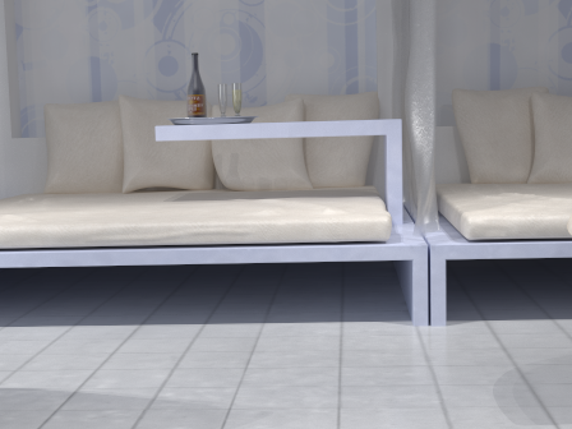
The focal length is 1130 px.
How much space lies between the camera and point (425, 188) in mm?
4156

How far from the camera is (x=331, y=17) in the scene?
6.26 metres

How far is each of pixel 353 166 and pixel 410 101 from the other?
1797 millimetres

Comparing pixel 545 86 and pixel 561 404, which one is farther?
pixel 545 86

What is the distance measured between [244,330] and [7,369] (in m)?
0.94

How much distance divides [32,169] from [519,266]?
266 centimetres

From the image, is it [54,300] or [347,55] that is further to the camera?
[347,55]

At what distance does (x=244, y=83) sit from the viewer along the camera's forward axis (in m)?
6.31

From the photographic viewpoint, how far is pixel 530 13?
6201mm

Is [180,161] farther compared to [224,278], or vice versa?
[180,161]

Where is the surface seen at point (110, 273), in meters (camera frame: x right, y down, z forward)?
(-0.90, 0.31, 5.80)

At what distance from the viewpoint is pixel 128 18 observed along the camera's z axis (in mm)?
6318

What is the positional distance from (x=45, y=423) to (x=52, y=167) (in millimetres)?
3307

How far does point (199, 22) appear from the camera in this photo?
630cm

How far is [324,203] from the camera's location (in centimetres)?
478

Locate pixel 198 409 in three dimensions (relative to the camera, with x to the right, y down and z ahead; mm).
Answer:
(-235, 523, 3014)

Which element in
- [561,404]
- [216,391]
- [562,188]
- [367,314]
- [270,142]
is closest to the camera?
[561,404]

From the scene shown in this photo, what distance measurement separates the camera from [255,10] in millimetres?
6279

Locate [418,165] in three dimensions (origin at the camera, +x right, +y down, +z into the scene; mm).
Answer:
(480, -177, 4145)

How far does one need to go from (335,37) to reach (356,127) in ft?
4.93

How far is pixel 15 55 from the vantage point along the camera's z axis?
6.34m

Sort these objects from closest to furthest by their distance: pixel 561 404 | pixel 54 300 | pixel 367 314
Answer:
pixel 561 404 < pixel 367 314 < pixel 54 300

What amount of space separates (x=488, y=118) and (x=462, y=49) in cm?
48
